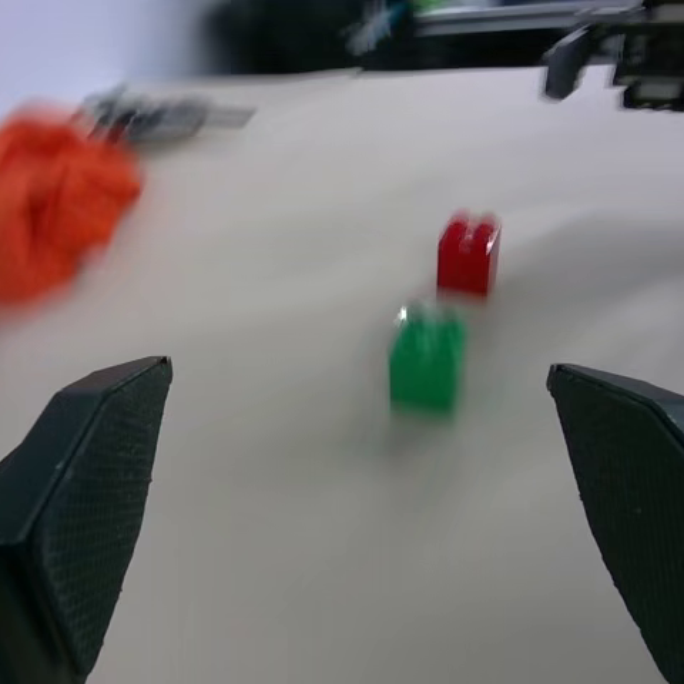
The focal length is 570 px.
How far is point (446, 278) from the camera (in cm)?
34.3
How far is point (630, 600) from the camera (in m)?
0.075
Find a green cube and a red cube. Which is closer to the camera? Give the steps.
Green cube: pixel (428, 348), depth ≈ 26.1 cm
Red cube: pixel (469, 245), depth ≈ 32.7 cm
Depths: 26.1 < 32.7
Closer to the camera: green cube
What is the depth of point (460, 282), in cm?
33.9
